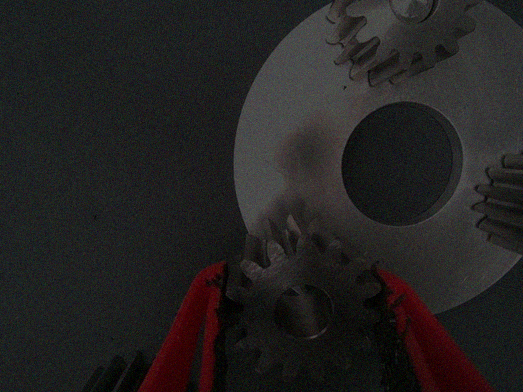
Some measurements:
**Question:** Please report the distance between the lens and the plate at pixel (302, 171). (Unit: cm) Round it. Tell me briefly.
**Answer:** The camera is 13 centimeters from the plate at pixel (302, 171).

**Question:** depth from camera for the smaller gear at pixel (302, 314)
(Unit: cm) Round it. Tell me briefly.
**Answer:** Depth: 9 centimeters.

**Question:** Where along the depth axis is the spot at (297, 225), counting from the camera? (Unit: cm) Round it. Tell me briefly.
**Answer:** I'd say 9 centimeters.

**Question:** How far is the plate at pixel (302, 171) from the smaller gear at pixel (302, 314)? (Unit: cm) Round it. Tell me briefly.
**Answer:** Roughly 6 centimeters.

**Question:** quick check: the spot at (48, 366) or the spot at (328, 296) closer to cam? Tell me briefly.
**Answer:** The spot at (328, 296), by the look of it.

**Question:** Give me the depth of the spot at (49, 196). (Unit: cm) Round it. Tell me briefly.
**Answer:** The depth is 13 centimeters.

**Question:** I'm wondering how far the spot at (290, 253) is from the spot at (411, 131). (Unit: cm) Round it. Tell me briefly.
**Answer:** roughly 9 centimeters

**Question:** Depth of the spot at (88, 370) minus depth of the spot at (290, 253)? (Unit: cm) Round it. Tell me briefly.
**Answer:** It's 7 centimeters deeper.

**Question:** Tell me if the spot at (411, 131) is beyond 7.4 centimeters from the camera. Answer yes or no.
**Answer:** yes

